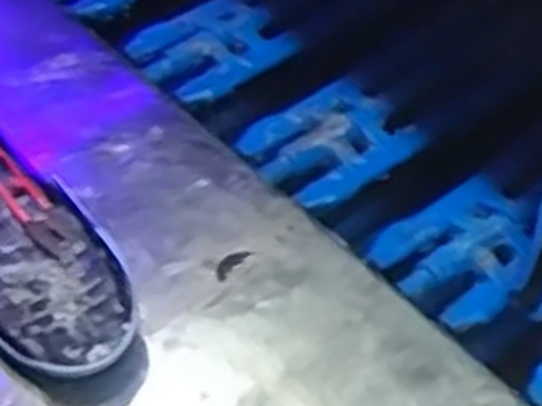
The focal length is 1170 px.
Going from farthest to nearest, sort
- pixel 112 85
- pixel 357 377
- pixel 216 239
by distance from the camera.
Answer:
pixel 112 85 → pixel 216 239 → pixel 357 377

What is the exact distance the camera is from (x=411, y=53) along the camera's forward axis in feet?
3.073

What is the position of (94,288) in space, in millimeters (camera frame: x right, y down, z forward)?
(-110, 54, 732)

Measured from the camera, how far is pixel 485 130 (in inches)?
35.02

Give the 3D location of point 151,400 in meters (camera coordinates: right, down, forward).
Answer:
(-0.070, 0.116, 0.690)

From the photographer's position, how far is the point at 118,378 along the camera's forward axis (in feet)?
2.268

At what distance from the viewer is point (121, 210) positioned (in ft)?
2.595

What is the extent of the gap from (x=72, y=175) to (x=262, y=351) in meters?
0.200

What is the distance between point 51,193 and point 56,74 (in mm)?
141

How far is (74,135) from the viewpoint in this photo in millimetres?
840

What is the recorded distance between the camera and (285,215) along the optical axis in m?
0.780

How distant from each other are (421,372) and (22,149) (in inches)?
13.21

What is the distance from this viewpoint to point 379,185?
0.861m

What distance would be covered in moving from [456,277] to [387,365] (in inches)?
4.58

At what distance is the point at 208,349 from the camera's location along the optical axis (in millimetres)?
710

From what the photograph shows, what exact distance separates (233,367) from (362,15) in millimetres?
379

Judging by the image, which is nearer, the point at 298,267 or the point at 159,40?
the point at 298,267

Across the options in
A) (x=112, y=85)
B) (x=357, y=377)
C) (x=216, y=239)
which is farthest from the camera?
(x=112, y=85)

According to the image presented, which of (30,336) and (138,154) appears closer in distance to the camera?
(30,336)

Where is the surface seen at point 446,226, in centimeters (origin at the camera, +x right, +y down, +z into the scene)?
(12.1, 1.6, 80.8)

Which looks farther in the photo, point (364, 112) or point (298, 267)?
point (364, 112)

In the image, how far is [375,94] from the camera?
91.1 cm

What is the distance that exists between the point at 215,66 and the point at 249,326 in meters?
0.292
